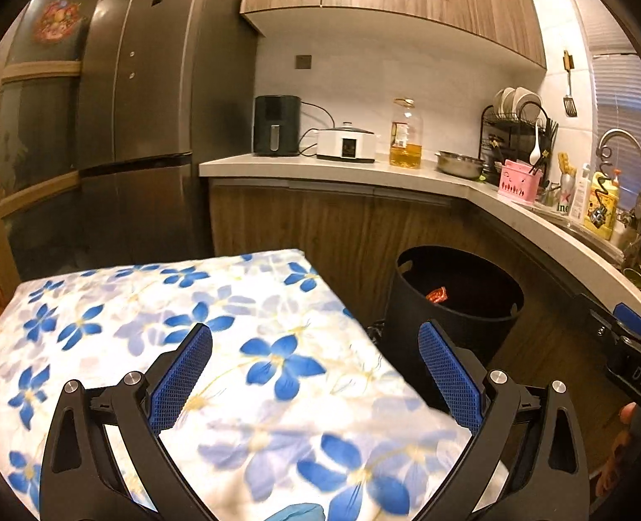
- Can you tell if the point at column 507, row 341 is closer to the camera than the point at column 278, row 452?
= No
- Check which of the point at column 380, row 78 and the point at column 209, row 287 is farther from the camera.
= point at column 380, row 78
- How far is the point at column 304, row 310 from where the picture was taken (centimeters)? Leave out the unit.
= 38.8
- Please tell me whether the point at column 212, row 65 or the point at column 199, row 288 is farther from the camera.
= point at column 212, row 65
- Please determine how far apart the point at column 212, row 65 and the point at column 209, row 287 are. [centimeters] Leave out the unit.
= 88.2
